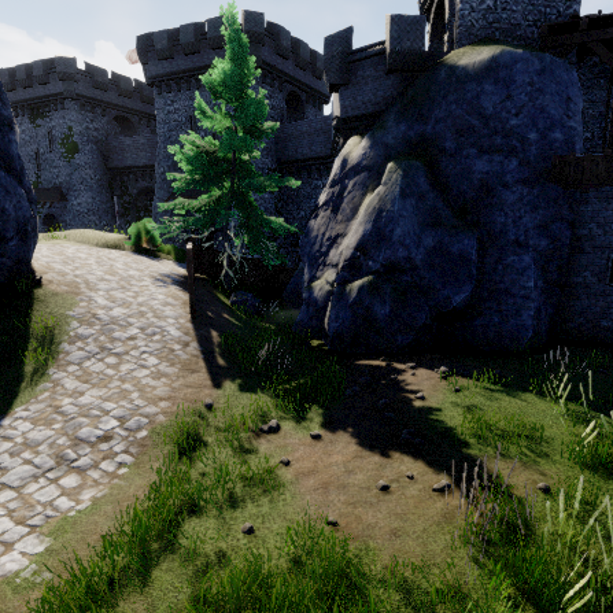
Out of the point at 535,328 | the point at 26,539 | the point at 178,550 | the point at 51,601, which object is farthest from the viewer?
the point at 535,328

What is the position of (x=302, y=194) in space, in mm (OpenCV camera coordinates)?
(-109, -8320, 32996)

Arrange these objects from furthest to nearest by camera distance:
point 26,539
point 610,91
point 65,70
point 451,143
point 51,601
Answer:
point 65,70
point 610,91
point 451,143
point 26,539
point 51,601

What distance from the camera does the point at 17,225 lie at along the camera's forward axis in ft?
39.9

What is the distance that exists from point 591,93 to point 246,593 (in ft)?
72.3

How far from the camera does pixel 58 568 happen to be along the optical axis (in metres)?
5.26

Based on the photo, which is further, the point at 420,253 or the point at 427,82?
the point at 427,82

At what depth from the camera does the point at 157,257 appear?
70.2 ft

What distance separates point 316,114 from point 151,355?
33050mm

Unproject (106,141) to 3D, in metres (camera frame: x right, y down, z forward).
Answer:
(-18.53, -15.49, 44.27)

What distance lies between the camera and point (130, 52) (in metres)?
49.1

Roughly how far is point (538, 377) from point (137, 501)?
8.86 meters

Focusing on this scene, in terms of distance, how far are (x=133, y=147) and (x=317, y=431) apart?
41.4 m

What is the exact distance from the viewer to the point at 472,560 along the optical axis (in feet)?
16.0

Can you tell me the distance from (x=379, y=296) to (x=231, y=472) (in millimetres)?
7442

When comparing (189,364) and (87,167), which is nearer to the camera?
(189,364)

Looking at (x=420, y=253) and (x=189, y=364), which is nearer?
(x=189, y=364)

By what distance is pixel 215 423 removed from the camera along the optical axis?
8.56 m

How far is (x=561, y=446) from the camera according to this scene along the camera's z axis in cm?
688

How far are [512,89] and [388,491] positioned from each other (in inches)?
536

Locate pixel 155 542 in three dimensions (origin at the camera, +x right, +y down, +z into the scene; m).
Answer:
(-1.78, 2.86, 5.51)

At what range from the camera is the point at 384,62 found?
17.4 meters

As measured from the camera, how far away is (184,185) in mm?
17155
